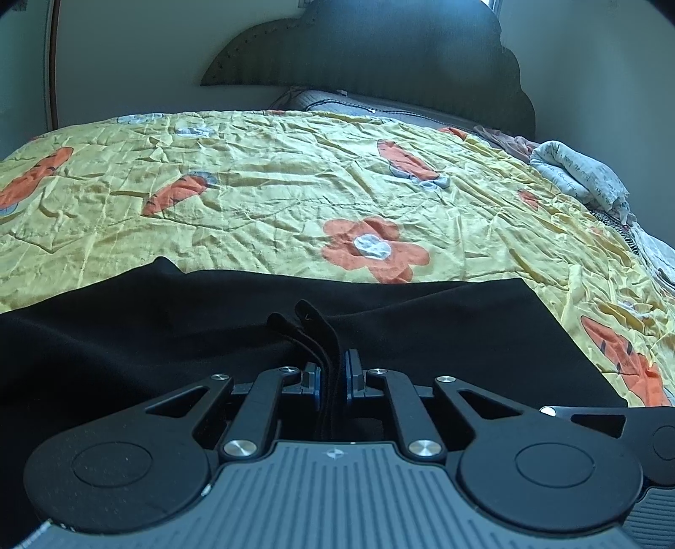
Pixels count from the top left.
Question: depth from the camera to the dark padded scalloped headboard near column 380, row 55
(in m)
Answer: Depth: 1.179 m.

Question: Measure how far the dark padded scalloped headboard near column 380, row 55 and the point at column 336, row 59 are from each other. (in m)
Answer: About 0.218 m.

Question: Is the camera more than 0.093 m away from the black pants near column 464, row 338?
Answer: Yes.

